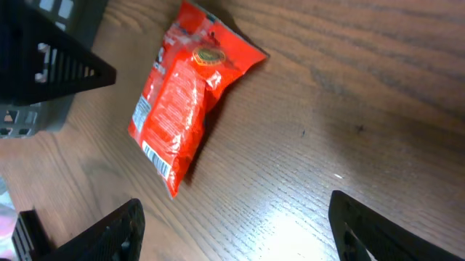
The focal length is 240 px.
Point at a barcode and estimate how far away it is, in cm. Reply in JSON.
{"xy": [163, 167], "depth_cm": 21.9}
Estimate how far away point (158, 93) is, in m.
0.223
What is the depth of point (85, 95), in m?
0.385
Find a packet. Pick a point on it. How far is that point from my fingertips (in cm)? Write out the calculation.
Where the fingertips would meet: pixel (229, 215), depth ≈ 9.5 cm
Packet: pixel (207, 56), depth ≈ 19.8 cm
Forward = object depth - fingertip depth = 19.8 - 9.5 = 10.3 cm
Right of the fingertips ≈ -1.9 cm
Down from the fingertips ≈ -9.6 cm
Straight-line distance = √(forward² + right² + down²) = √(10.3² + (-1.9)² + (-9.6)²) = 14.2 cm
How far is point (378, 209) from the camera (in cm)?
14.4
